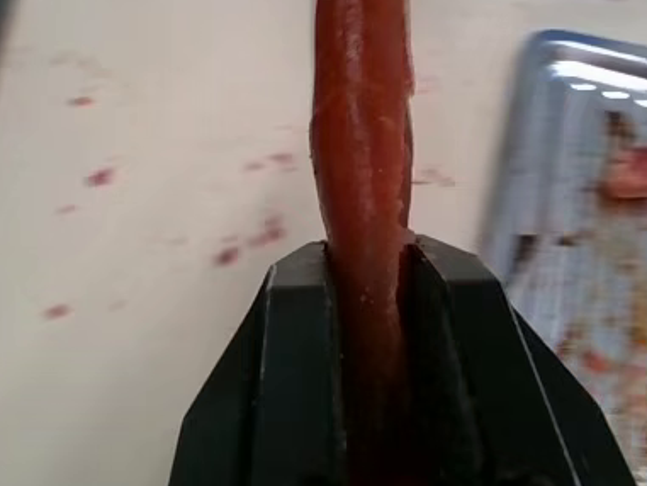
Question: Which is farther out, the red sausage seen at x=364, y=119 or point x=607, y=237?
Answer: point x=607, y=237

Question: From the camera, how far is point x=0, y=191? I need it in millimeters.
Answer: about 219 mm

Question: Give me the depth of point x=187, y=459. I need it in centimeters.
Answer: about 6.2 cm

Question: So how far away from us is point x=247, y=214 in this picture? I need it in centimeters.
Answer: about 22.0 cm

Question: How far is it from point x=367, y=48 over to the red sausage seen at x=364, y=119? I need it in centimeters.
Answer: about 1.2 cm

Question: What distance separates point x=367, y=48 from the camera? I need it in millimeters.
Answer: about 90 mm

